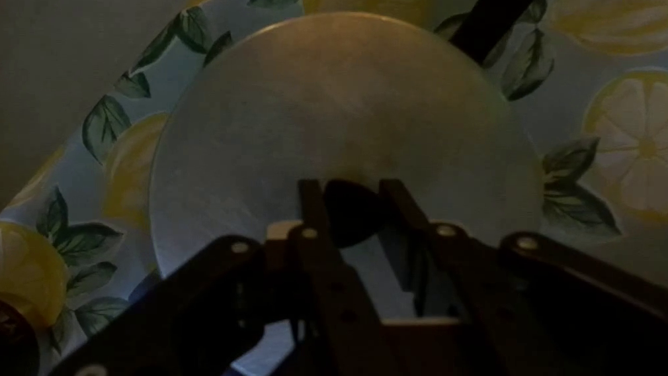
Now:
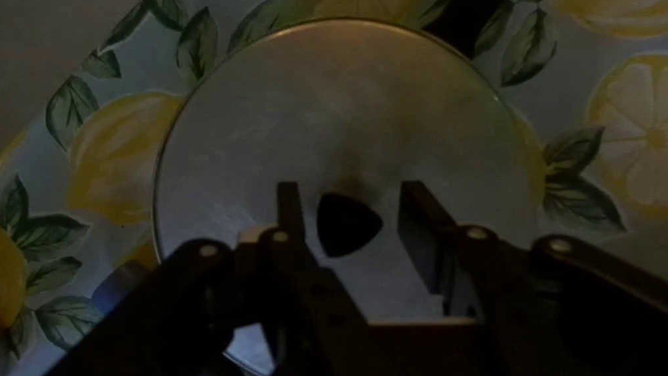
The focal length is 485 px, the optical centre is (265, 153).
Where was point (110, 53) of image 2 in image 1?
[141, 74]
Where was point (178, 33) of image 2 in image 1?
[203, 56]
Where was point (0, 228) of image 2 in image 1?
[43, 235]
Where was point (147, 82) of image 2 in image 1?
[175, 101]
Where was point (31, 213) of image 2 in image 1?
[70, 222]
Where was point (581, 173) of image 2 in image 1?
[578, 181]
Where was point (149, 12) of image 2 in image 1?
[175, 36]
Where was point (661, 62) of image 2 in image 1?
[652, 77]
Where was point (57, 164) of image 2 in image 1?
[93, 177]
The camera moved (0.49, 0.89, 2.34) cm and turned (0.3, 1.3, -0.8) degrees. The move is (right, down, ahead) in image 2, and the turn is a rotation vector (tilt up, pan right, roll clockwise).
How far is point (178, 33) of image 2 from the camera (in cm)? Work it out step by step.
In image 1: (203, 56)
Lens distortion: small
Corrected for the turn = (203, 56) rotated by (-0.3, -1.3, 0.8) degrees = (193, 57)
Parallax in y = 57 - 33 = 24 px
Pixels from centre = 57 - 153 = -96 px
Depth = (focal length * move down - pixels from centre * move ahead) / parallax = (485 * 0.89 - (-96) * 2.34) / 24 = (431.65 - (-224.64)) / 24 = 656.29 / 24 = 27.3 cm
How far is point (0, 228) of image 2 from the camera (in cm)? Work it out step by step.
In image 1: (43, 235)
Lens distortion: small
Corrected for the turn = (43, 235) rotated by (-0.3, -1.3, 0.8) degrees = (28, 235)
Parallax in x = 28 - 0 = 28 px
Pixels from centre = 28 - 265 = -237 px
Depth = (focal length * move right - pixels from centre * move ahead) / parallax = (485 * 0.49 - (-237) * 2.34) / 28 = (237.65 - (-554.58)) / 28 = 792.23 / 28 = 28.3 cm
